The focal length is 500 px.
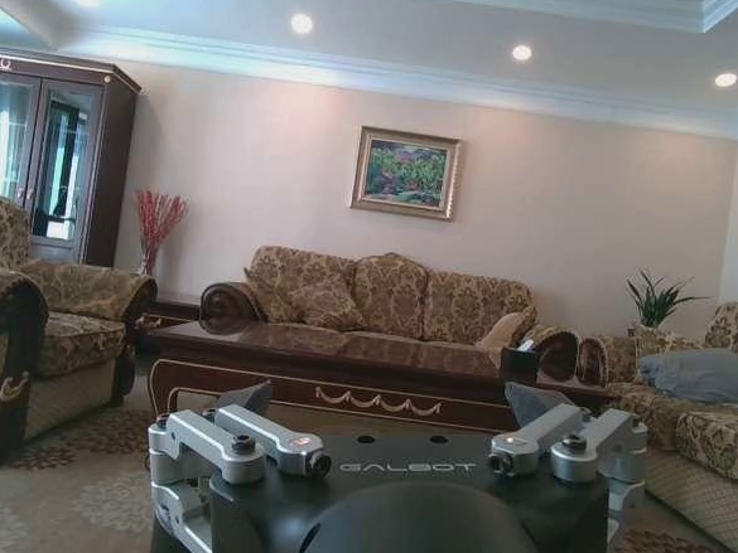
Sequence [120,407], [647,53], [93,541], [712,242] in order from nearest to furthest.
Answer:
1. [93,541]
2. [120,407]
3. [647,53]
4. [712,242]

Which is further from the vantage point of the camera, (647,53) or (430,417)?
(647,53)

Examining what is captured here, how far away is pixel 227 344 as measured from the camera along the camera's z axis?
1753 mm

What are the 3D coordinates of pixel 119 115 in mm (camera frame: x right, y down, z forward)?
(-1856, -1202, 3654)

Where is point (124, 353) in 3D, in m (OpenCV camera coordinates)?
(-1.202, 0.379, 2.415)

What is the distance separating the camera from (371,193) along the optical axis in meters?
3.882

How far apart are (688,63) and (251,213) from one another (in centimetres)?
323.9

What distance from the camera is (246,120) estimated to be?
3.885m

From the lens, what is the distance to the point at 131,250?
3.874 m

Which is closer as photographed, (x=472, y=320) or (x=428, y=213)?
(x=472, y=320)

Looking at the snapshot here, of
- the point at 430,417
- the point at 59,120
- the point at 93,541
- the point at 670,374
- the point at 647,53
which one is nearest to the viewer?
the point at 93,541

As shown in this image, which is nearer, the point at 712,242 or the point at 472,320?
the point at 472,320

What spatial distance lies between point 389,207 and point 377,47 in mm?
1181

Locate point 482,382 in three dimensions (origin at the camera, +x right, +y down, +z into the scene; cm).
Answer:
(40.2, 37.6, 175.1)

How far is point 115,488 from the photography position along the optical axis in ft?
5.290

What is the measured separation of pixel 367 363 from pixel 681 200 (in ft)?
11.137

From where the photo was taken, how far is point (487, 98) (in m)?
3.892

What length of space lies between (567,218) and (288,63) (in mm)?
2506

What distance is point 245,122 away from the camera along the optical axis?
3.885 m

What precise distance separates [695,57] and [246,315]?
10.868ft

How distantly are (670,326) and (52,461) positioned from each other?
158.82 inches

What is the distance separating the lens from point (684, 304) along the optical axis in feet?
12.722

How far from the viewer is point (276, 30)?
3.589m
